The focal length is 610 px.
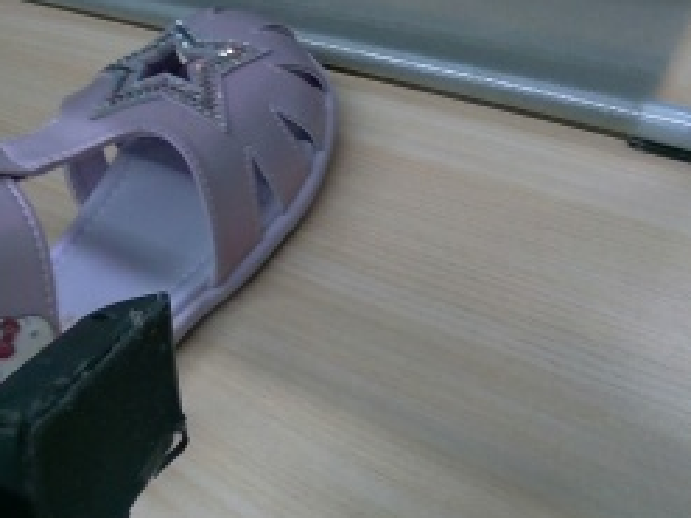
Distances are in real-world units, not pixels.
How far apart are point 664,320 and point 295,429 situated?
3.86 inches

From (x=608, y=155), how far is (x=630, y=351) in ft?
0.211

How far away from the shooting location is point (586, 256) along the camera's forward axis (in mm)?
163

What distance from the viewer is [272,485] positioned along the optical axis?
0.148 m

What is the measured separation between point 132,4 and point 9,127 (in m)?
0.071

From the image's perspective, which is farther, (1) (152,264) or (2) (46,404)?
(1) (152,264)

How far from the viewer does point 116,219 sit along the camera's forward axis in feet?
0.616

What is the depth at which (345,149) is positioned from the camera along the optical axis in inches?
8.03

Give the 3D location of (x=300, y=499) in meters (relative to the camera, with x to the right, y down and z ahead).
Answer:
(-0.011, 0.058, 0.145)

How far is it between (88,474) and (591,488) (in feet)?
0.358

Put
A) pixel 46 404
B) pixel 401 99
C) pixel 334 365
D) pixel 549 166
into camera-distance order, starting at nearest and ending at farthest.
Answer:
pixel 46 404 < pixel 334 365 < pixel 549 166 < pixel 401 99

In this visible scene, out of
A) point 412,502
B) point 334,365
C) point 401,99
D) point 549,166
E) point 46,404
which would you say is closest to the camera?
point 46,404

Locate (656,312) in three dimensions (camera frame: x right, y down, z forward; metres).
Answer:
(0.080, 0.014, 0.151)

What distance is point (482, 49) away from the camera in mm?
208

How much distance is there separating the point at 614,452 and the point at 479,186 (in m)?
0.086

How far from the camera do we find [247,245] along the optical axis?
170 mm

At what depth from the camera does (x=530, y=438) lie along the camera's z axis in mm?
141

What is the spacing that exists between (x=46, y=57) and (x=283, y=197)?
16.0cm

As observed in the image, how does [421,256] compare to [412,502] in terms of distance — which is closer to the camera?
[412,502]

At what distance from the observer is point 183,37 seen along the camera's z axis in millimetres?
178

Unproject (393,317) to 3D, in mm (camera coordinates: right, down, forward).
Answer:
(13, 16, 166)

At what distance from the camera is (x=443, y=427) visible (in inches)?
5.78

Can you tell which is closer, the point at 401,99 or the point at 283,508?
the point at 283,508
